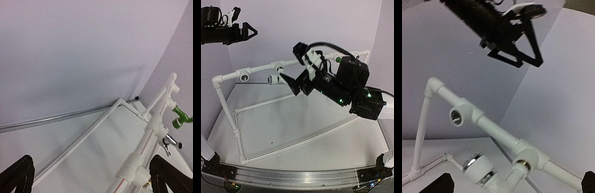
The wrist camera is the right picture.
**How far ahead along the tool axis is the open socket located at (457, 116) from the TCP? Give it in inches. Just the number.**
6.7

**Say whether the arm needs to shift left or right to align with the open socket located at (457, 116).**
left

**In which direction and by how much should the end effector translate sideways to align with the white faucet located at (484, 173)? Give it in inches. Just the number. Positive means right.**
-1.7

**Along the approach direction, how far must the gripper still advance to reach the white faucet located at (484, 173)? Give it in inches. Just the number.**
2.0

